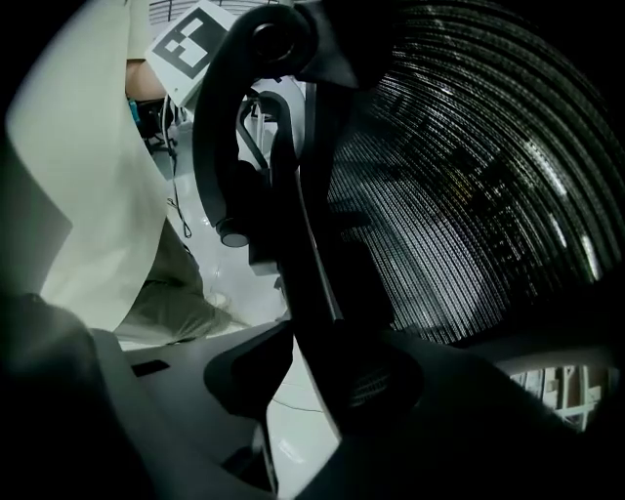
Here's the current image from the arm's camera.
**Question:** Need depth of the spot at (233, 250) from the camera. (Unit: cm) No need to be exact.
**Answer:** 109

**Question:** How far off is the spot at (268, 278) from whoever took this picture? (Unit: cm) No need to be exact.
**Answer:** 105

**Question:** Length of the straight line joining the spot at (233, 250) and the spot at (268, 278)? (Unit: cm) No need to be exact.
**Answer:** 37

